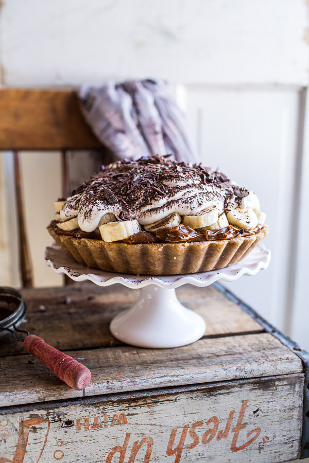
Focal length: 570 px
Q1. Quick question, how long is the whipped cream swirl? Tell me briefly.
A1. Around 20.1 centimetres, longest side.

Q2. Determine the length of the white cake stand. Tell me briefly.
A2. Maybe 26.3 centimetres.

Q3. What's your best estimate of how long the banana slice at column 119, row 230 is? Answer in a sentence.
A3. I'd say 4.1 centimetres.

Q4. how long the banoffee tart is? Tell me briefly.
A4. Around 23.0 centimetres long.

